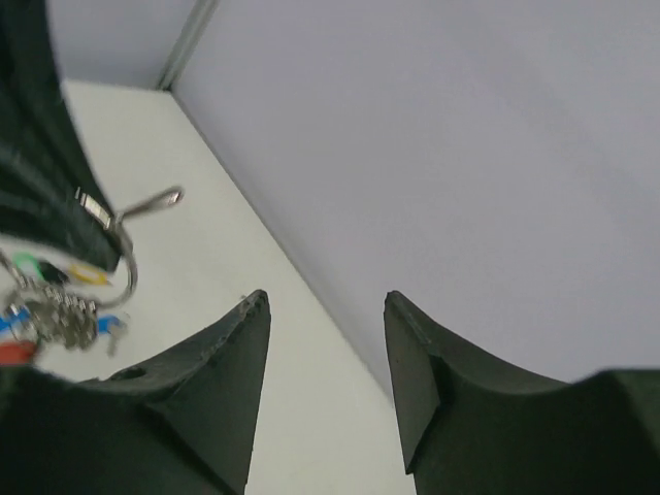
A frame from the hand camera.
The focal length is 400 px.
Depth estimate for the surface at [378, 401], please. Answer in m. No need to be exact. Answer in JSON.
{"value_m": 0.79}
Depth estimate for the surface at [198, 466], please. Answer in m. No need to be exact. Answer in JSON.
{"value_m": 0.07}
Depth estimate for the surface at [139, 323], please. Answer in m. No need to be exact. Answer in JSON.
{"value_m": 0.57}
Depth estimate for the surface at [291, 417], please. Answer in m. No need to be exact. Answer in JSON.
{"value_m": 0.64}
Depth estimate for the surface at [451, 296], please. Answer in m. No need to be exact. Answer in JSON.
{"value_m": 0.73}
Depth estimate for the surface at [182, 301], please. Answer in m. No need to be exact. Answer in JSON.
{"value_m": 0.63}
